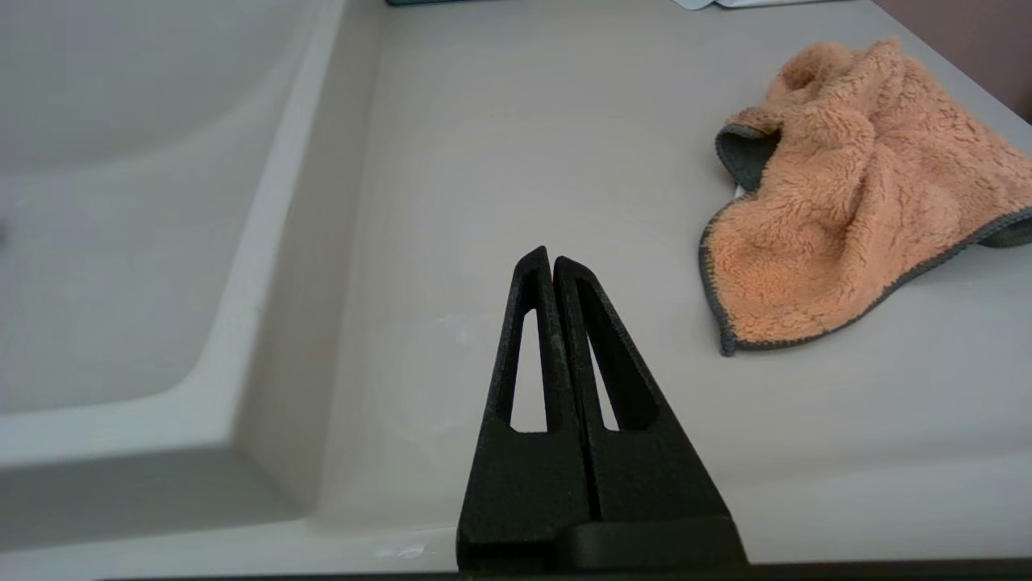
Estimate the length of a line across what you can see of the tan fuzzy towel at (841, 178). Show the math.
True span ~ 14.1 cm
Opposite edges: (700, 244), (974, 118)
Span in the image = sqrt((974 - 700)**2 + (244 - 118)**2) = 302 px
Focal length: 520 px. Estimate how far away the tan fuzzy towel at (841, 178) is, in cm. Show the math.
Distance from the camera = focal length * true span / span in the image = 520 * 14.1 / 302 = 24.3 cm
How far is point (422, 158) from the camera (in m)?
0.294
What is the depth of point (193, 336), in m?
0.265
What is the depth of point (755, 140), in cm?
25.6
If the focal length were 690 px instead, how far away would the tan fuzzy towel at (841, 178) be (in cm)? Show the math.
Distance from the camera = focal length * true span / span in the image = 690 * 14.1 / 302 = 32.2 cm
